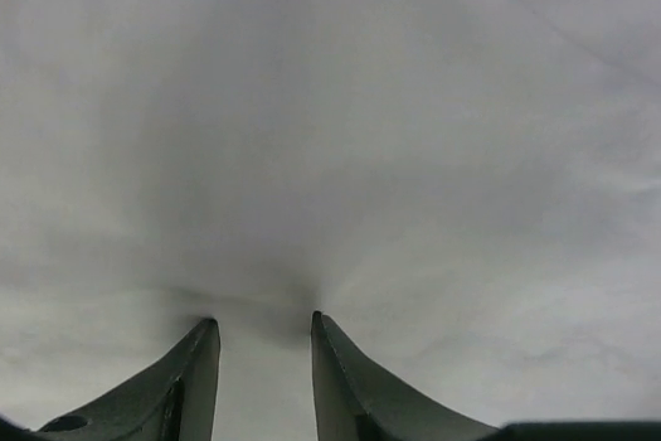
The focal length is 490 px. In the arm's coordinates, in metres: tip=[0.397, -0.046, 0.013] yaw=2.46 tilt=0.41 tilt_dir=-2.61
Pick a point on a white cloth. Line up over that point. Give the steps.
White cloth: pixel (118, 151)
Going straight down, the gripper lands at: (260, 321)
Offset right in the image ≈ -0.034 m
Offset up in the image ≈ 0.055 m
Image right, in the arm's axes = (cos(yaw), sin(yaw)) = (cos(2.46), sin(2.46)) = (-0.777, 0.630)
Image up, in the arm's axes = (-sin(yaw), cos(yaw)) = (-0.630, -0.777)
Move = offset right × image right + offset up × image up = -0.034 × (-0.777, 0.630) + 0.055 × (-0.630, -0.777) = (-0.008, -0.064) m
New position = tip + move = (0.397, -0.046) + (-0.008, -0.064) = (0.389, -0.110) m
Length of the move = √((-0.008)² + (-0.064)²) = 0.064 m
Lined up before moving (within 0.02 m)? 0.064 ≥ 0.02, so no
